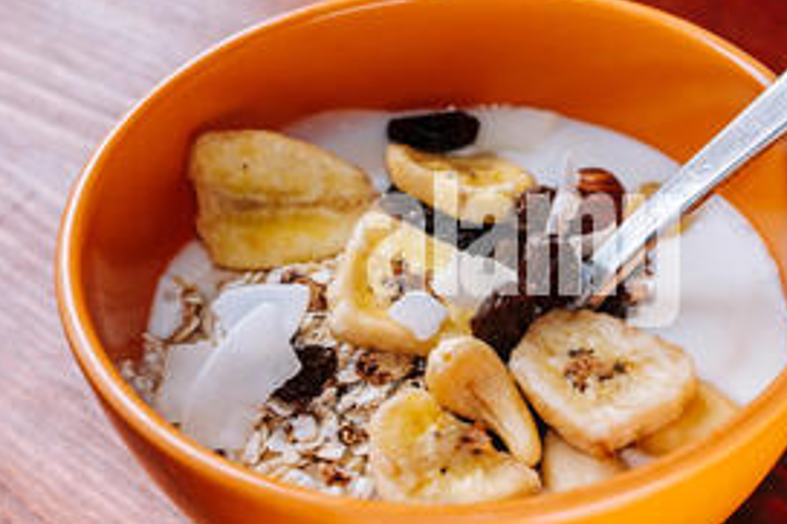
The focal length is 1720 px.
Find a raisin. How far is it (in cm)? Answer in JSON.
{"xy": [435, 128], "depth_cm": 34.3}
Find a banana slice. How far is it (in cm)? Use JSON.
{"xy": [273, 198], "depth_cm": 32.7}
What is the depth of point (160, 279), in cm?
32.4
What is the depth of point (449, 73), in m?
0.347
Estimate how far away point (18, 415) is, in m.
0.321
